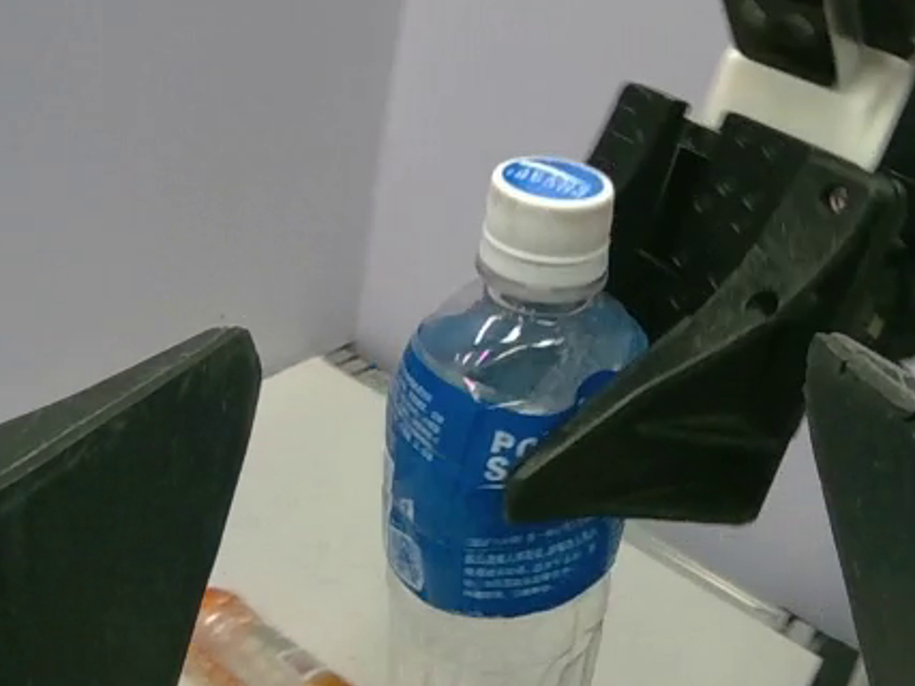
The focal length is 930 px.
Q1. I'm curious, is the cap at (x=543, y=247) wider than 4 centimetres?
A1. No.

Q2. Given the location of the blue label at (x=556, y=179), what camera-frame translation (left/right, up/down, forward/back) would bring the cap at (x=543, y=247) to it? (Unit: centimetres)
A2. Right by 0.3 centimetres, up by 1.6 centimetres and forward by 0.8 centimetres.

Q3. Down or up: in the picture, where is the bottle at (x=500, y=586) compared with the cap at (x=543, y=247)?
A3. Down.

